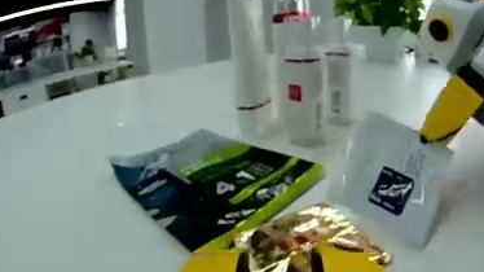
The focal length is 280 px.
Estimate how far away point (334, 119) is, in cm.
31.2
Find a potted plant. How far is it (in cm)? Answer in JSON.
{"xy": [385, 7], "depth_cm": 82.6}
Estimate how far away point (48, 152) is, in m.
0.271
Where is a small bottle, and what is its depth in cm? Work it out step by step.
Pixel: (335, 55)
Edges: (337, 18), (337, 123)
Size in pixels = 123 - 18 = 105 px
Actual size ~ 11.8 cm
Depth = focal length * actual size / size in pixels = 280 * 11.8 / 105 = 31.5 cm
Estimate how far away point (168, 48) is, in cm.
249.0
